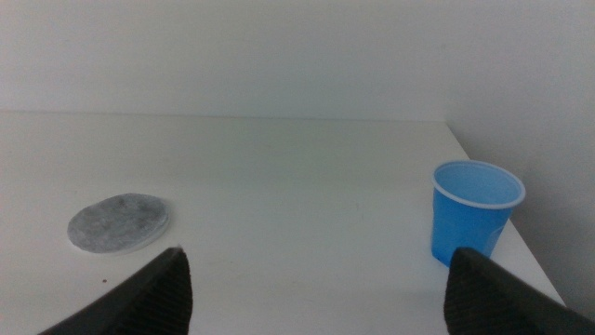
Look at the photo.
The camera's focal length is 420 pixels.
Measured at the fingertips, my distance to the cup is 0.287 m.
